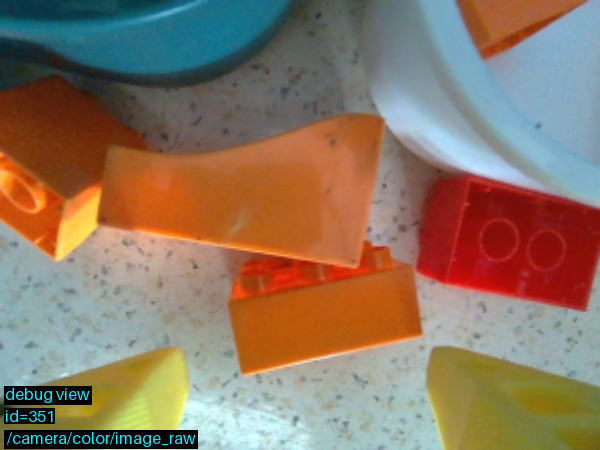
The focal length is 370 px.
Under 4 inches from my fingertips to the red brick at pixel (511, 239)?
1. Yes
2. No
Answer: 1. Yes
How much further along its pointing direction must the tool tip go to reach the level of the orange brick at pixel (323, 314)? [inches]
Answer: 0.2 inches
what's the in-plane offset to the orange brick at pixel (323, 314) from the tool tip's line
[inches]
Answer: right: 0.2 inches / up: 0.5 inches
